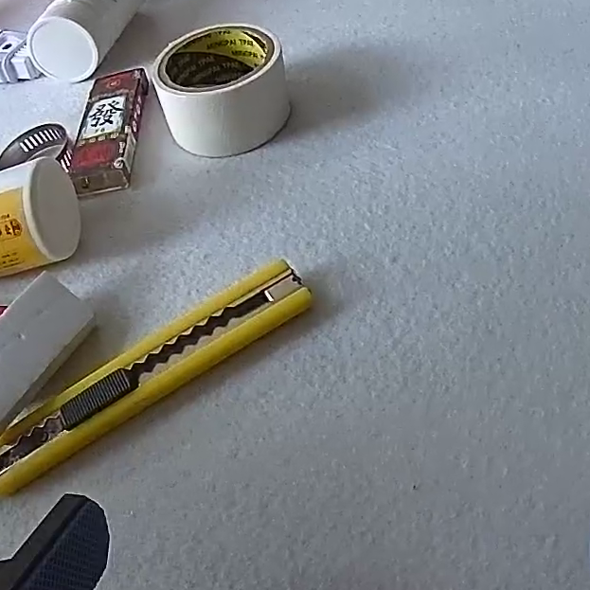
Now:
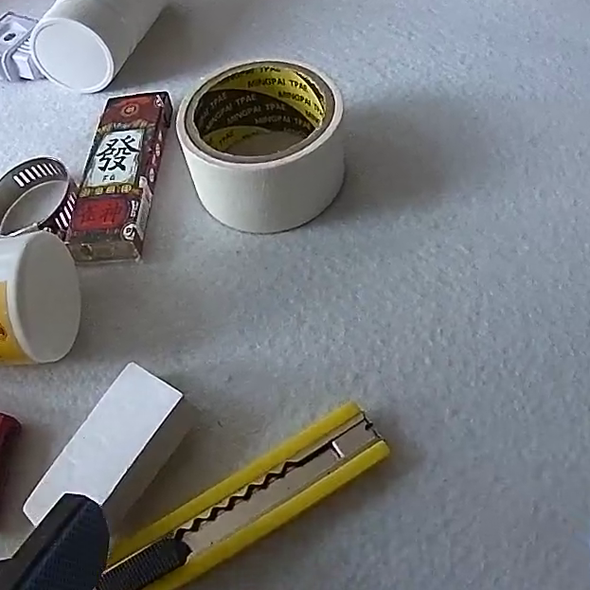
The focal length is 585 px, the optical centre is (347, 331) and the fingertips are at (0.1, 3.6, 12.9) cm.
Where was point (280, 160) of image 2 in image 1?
[233, 86]
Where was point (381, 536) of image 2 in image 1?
[338, 358]
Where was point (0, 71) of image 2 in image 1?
[0, 74]
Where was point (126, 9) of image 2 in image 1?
[105, 10]
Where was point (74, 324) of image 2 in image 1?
[76, 233]
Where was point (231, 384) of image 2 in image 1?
[206, 261]
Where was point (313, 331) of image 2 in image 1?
[271, 216]
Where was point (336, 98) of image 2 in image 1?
[276, 46]
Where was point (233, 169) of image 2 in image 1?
[196, 97]
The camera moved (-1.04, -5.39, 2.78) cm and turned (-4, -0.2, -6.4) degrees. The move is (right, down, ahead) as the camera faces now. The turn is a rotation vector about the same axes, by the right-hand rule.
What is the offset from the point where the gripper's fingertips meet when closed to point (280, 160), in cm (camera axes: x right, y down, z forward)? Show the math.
In image 1: (233, 86)
Lens distortion: too large to triangulate
Depth ≈ 14.7 cm
Right of the camera = (x − centre x) × depth ÷ focal length = (280 − 347) × 14.7 ÷ 585 = -1.7 cm
Down from the camera = (y − centre y) × depth ÷ focal length = (160 − 331) × 14.7 ÷ 585 = -4.3 cm
Offset = (right, down, depth) − fingertips = (-1.7, -4.3, 14.7) − (0.1, 3.6, 12.9) = (-1.8, -7.9, 1.8) cm
Between the fingers? no
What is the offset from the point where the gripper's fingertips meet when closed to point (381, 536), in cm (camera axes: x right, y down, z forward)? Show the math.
In image 1: (338, 358)
Lens distortion: small
Corrected for the turn = (338, 358) rotated by (4, 0.2, 6.4) degrees = (339, 316)
Disparity in y = 316 − 536 = -220 px
Pixels from centre = 316 − 331 = -15 px
Depth = (focal length × move down − pixels from centre × move ahead) ÷ disparity = (585 × (-5.39) − (-15) × 2.78) ÷ (-220) = (-3153.15 − (-41.7)) ÷ (-220) = -3111.45 ÷ (-220) = 14.1 cm
Right of the camera ≈ 0.8 cm
Down from the camera ≈ 5.2 cm
Offset = (right, down, depth) − fingertips = (0.8, 5.2, 14.1) − (0.1, 3.6, 12.9) = (0.7, 1.6, 1.2) cm
Between the fingers? maybe
